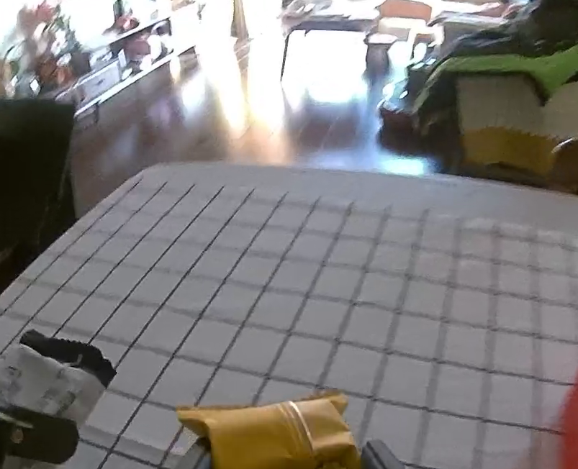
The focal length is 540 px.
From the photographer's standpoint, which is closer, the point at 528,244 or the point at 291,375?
the point at 291,375

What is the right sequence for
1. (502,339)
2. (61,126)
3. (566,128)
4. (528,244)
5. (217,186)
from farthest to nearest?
(566,128) > (61,126) > (217,186) > (528,244) > (502,339)

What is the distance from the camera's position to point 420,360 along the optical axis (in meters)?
0.383

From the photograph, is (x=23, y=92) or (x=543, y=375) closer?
(x=543, y=375)

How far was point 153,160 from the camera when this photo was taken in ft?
8.869

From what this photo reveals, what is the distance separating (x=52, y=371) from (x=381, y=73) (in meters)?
3.818

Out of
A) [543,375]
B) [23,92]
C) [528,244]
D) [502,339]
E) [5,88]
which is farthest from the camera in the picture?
[23,92]

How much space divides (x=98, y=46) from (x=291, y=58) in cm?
140.0

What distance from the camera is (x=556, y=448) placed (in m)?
0.304

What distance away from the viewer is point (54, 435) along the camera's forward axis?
0.522 ft

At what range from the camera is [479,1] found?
13.173 feet

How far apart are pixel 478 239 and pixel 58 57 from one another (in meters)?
2.990

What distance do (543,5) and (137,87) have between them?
292.1 cm

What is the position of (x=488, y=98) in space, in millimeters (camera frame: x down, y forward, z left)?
(-507, 1799, -704)

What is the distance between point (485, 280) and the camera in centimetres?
45.8

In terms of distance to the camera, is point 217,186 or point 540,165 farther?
point 540,165

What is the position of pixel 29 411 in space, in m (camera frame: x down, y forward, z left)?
(0.053, 0.150, 0.083)

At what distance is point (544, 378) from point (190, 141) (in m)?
2.703

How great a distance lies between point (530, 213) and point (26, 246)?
3.401 feet

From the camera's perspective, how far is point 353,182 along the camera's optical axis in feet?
2.048

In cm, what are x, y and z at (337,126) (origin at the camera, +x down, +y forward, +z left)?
(-59.7, 291.5, -26.5)

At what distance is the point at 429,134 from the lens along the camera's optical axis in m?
2.108

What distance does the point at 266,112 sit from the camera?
316.4 centimetres
